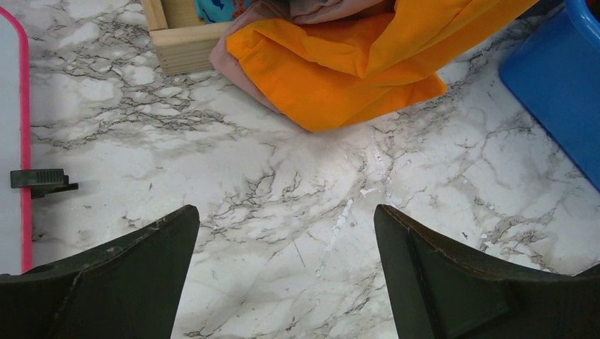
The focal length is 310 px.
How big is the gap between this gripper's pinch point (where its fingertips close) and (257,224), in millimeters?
163

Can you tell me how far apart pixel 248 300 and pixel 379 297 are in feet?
0.437

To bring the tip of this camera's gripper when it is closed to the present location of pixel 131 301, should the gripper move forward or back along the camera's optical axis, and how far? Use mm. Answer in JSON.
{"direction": "back", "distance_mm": 61}

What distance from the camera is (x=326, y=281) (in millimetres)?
307

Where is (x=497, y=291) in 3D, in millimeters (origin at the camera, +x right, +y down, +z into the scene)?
(37, 23, 58)

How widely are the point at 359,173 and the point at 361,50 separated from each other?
0.151 metres

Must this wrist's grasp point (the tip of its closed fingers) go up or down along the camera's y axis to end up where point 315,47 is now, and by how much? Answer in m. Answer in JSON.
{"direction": "up", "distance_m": 0.120}

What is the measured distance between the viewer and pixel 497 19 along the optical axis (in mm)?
193

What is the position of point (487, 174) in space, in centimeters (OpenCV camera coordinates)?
(22.9, 0.1, 37.8)

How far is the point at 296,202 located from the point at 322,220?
3.4cm

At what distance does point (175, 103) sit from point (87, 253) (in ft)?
0.845

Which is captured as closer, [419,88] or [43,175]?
[43,175]

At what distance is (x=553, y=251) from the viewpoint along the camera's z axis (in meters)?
0.373

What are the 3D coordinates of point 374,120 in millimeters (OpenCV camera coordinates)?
(85, -62, 361)

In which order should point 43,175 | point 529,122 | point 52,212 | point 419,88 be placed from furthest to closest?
1. point 529,122
2. point 419,88
3. point 52,212
4. point 43,175

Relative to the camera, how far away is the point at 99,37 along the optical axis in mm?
313

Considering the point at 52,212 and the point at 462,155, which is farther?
the point at 462,155

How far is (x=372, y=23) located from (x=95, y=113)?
0.268m

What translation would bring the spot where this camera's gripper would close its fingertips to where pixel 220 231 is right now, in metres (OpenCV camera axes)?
(-0.072, 0.038, 0.146)

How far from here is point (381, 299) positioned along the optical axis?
0.315 metres

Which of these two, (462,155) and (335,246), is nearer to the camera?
(335,246)

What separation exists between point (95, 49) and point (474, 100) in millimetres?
447

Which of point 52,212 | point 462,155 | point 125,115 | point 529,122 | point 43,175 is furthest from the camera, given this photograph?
point 529,122

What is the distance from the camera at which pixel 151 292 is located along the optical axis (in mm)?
100

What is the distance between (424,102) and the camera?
0.382 m

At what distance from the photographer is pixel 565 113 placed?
1.224 ft

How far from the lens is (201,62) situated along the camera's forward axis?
311 mm
